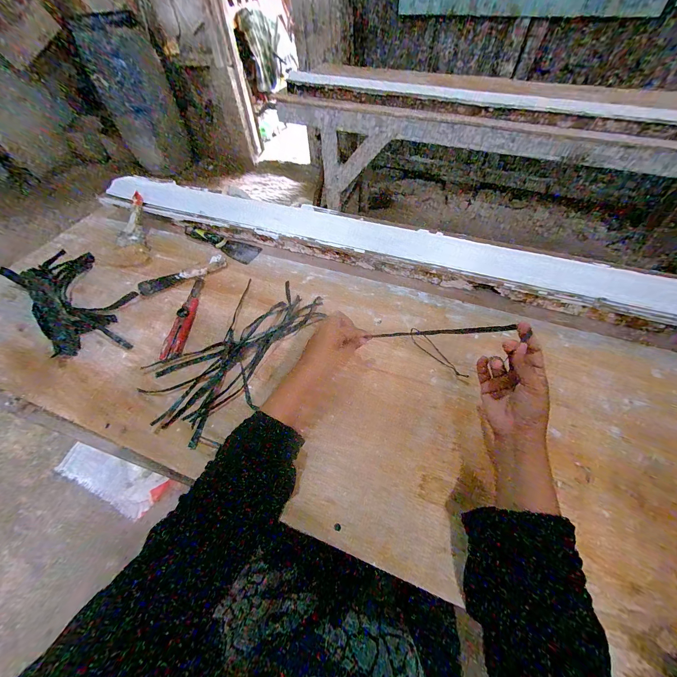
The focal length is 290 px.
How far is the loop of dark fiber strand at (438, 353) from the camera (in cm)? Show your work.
Edge pixels: (410, 333), (469, 376)
Real size across the view: about 12.1 cm
Apparent size = sqrt((469 - 410)^2 + (376 - 333)^2) = 73 px
Distance from the camera = focal length * real size / apparent size = 290 * 12.1 / 73 = 48.1 cm
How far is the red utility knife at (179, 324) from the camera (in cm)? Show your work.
Edge pixels: (200, 278), (168, 359)
Real size across the view: about 15.9 cm
Apparent size = sqrt((200 - 168)^2 + (359 - 278)^2) = 87 px
Distance from the camera = focal length * real size / apparent size = 290 * 15.9 / 87 = 53.0 cm
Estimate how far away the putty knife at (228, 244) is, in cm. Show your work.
Edge pixels: (184, 231), (258, 255)
Real size across the view: about 17.4 cm
Apparent size = sqrt((258 - 184)^2 + (255 - 231)^2) = 78 px
Distance from the camera = focal length * real size / apparent size = 290 * 17.4 / 78 = 64.7 cm
